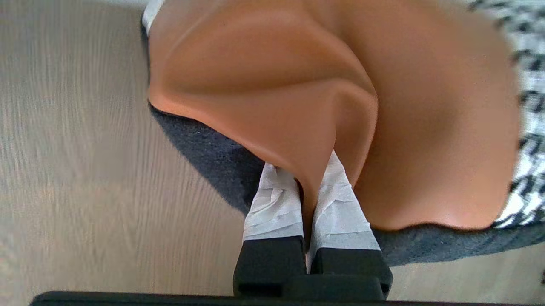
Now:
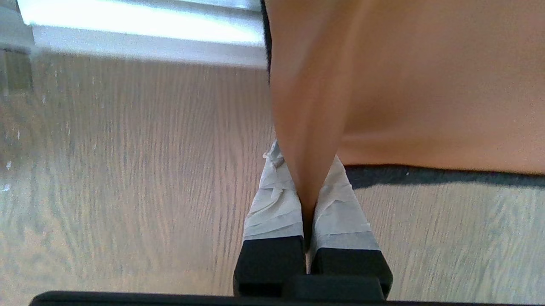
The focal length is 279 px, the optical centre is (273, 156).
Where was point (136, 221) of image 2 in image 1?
[46, 149]
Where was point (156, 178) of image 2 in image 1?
[64, 110]
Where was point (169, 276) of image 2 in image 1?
[82, 200]
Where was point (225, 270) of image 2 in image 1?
[134, 195]
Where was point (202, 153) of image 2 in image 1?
[108, 90]
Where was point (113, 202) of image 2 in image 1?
[22, 130]
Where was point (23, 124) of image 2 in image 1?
out of view
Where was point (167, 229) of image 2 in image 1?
[78, 157]
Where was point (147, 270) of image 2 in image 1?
[59, 195]
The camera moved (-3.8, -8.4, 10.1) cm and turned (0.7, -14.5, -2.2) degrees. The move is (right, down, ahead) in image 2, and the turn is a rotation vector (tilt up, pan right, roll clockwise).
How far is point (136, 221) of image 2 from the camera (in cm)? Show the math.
In image 1: (46, 149)
Lens distortion: small
Without the rotation = (46, 149) rotated by (-0.7, 14.5, 2.2) degrees = (145, 147)
Shift in y = 147 - 221 = -74 px
Pixels from centre = 147 - 156 = -9 px
Depth = (focal length · move down - pixels from centre · move ahead) / shift = (279 · (-8.4) - (-9) · 10.1) / (-74) = (-2343.6 - (-90.9)) / (-74) = -2252.7 / (-74) = 30.4 cm
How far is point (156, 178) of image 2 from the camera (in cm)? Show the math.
In image 1: (64, 110)
Lens distortion: small
Without the rotation = (64, 110) rotated by (-0.7, 14.5, 2.2) degrees = (160, 114)
Shift in y = 114 - 178 = -64 px
Pixels from centre = 114 - 156 = -42 px
Depth = (focal length · move down - pixels from centre · move ahead) / shift = (279 · (-8.4) - (-42) · 10.1) / (-64) = (-2343.6 - (-424.2)) / (-64) = -1919.4 / (-64) = 30.0 cm
